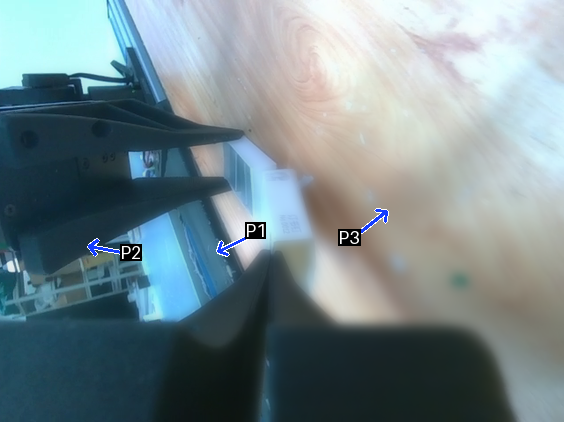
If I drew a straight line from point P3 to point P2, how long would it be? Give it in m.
0.142m

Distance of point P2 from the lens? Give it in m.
0.186m

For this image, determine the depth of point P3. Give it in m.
0.134m

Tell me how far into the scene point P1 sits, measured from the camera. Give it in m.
0.332m

